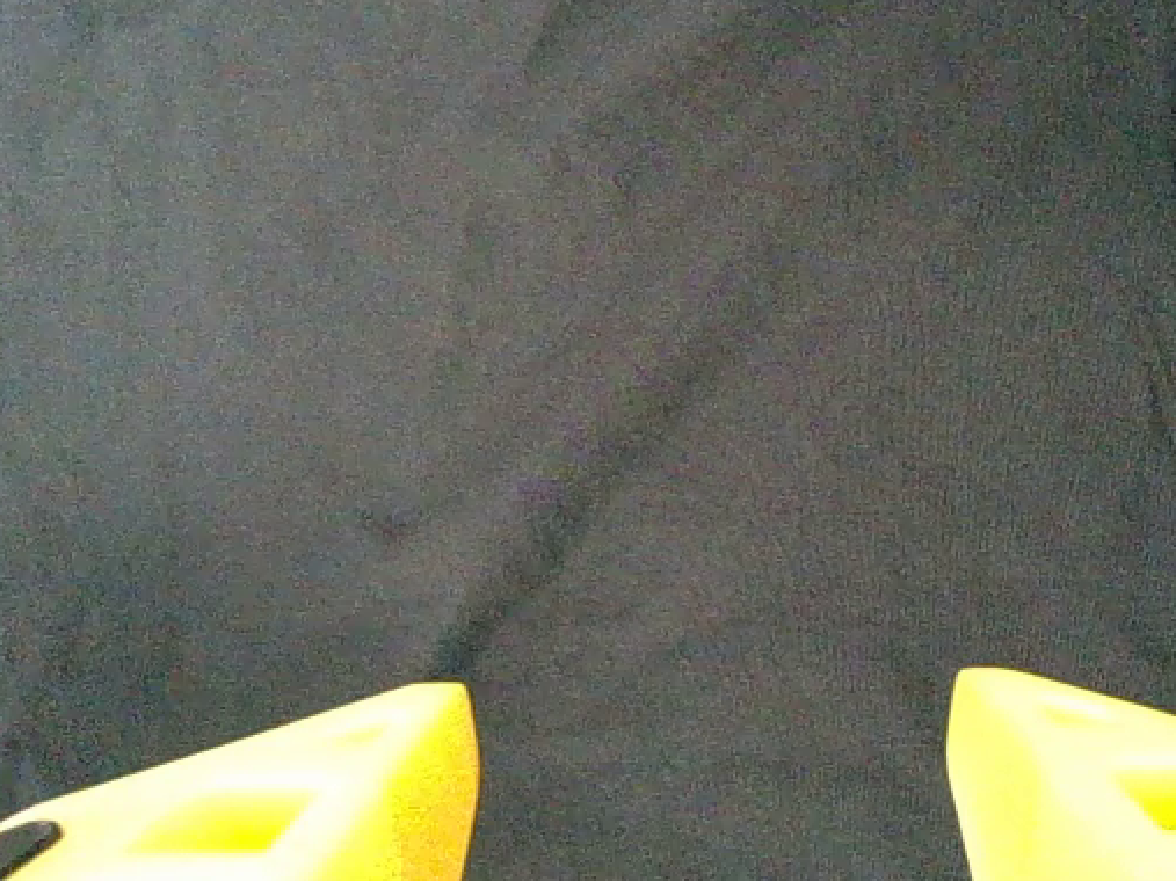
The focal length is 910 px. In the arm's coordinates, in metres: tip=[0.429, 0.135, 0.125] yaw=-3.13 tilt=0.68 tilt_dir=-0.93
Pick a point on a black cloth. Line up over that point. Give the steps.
Black cloth: at (680, 284)
Where the gripper would land: (930, 585)
Offset right in the image: about -0.055 m
Offset up in the image: about 0.070 m
Image right, in the arm's axes = (cos(yaw), sin(yaw)) = (cos(-3.13), sin(-3.13)) = (-1.000, -0.012)
Image up, in the arm's axes = (-sin(yaw), cos(yaw)) = (0.012, -1.000)
Move = offset right * image right + offset up * image up = -0.055 * (-1.000, -0.012) + 0.070 * (0.012, -1.000) = (0.056, -0.069) m
Goal = tip + move = (0.429, 0.135) + (0.056, -0.069) = (0.485, 0.066) m
Distance to move = sqrt(0.056^2 + (-0.069)^2) = 0.089 m
Lined up already (within 0.02 m)? 0.089 >= 0.02, so no
